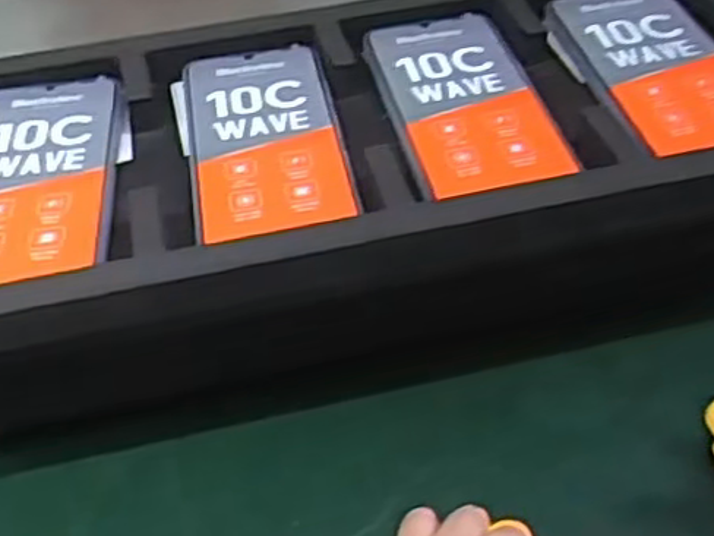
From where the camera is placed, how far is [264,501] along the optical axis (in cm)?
47.5

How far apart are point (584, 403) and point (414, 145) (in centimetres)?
15.8

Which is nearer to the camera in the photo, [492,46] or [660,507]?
[660,507]

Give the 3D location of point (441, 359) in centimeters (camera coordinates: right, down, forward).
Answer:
(4.5, 4.8, 50.9)

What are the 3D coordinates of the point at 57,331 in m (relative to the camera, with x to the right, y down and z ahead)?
(-0.126, 0.027, 0.404)

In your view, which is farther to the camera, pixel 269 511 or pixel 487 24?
pixel 487 24

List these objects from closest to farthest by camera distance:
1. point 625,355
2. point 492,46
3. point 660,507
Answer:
1. point 660,507
2. point 625,355
3. point 492,46

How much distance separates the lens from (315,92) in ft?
1.740

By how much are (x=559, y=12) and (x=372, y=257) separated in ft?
0.775

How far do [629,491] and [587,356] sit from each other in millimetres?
76

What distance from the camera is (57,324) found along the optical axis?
1.319ft

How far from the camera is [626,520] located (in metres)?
0.456

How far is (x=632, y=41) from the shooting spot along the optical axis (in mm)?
546

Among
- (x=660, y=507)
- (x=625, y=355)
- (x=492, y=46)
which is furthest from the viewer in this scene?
(x=492, y=46)

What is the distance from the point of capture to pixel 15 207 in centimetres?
46.8

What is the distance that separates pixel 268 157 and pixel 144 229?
0.268ft

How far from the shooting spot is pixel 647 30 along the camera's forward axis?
1.813 ft

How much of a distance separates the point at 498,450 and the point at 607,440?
0.054 m

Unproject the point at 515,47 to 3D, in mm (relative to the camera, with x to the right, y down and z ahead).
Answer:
(92, -128, 553)

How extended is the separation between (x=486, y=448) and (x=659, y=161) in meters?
0.166

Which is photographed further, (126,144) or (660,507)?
(126,144)

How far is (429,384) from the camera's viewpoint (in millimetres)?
517

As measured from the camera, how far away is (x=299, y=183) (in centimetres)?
47.1
